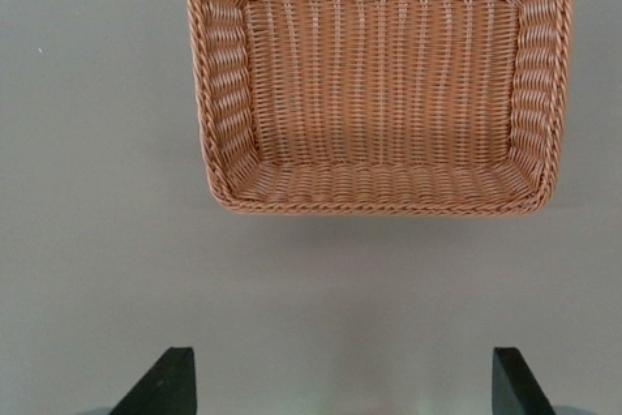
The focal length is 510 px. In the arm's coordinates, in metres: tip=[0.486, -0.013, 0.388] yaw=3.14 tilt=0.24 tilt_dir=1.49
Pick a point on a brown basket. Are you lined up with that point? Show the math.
Brown basket: pixel (374, 82)
Spot straight below the gripper: (373, 109)
Offset right in the image ≈ 0.002 m
Offset up in the image ≈ 0.027 m
Image right, in the arm's axes = (cos(yaw), sin(yaw)) = (cos(3.14), sin(3.14)) = (-1.000, 0.002)
Image up, in the arm's axes = (-sin(yaw), cos(yaw)) = (-0.002, -1.000)
Move = offset right · image right + offset up · image up = 0.002 · (-1.000, 0.002) + 0.027 · (-0.002, -1.000) = (-0.002, -0.027) m
New position = tip + move = (0.486, -0.013) + (-0.002, -0.027) = (0.484, -0.040) m
Length of the move = √((-0.002)² + (-0.027)²) = 0.027 m
Lined up (within 0.02 m)? 0.027 ≥ 0.02, so no
